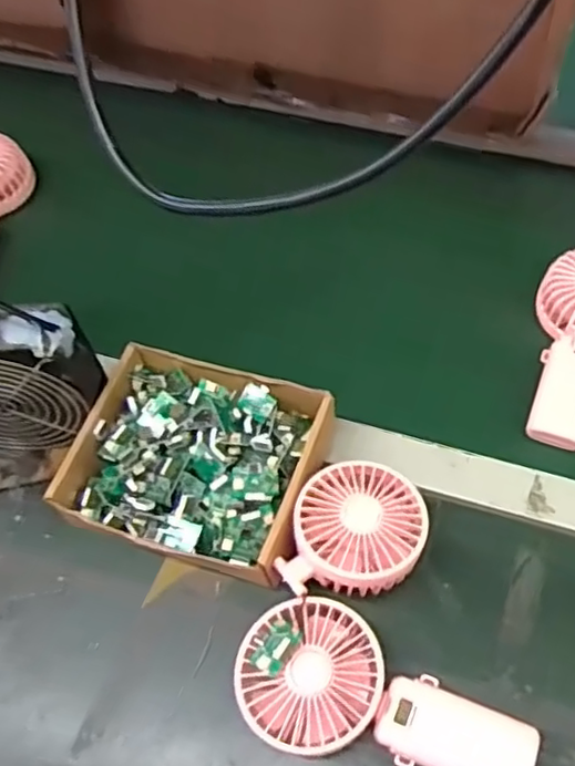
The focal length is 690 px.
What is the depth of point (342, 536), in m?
0.446
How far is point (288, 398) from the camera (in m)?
0.478
